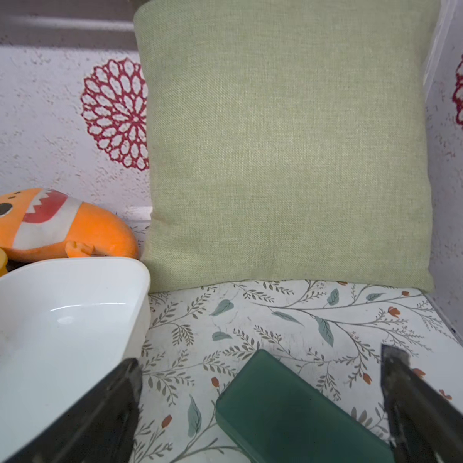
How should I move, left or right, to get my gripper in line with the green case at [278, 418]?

right

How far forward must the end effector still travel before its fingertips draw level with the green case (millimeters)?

68 mm

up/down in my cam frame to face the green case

down

